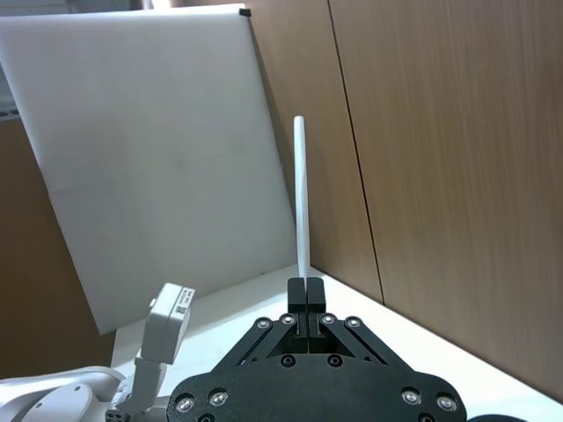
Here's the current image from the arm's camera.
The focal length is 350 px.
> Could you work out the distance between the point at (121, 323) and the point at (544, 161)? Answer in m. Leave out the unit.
0.897
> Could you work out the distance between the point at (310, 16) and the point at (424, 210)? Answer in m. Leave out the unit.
0.398
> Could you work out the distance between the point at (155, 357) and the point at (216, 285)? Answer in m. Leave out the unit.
0.677
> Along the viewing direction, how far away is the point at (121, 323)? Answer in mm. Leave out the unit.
852
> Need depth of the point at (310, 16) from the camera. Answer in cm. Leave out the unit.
61.3
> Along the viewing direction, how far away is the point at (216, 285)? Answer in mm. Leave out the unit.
923
